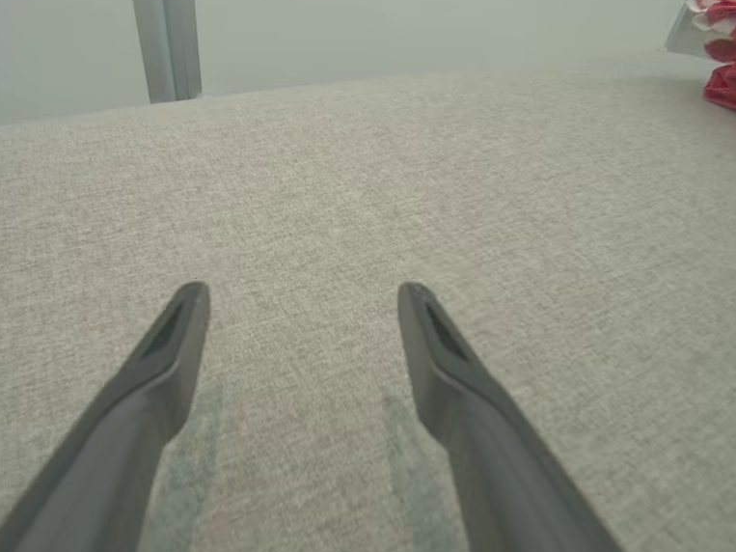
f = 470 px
- point (280, 418)/the grey post @ (165, 17) closer to camera: point (280, 418)
- point (157, 234) observed depth (metres): 0.162
- deeper object, point (432, 366) vs point (158, 18): point (158, 18)
- point (182, 546)/point (678, 370) farther from lens: point (678, 370)
- lens-to-point (652, 261) distance (metres): 0.193
- est. distance point (678, 370) to the grey post @ (165, 17) (metres): 0.584
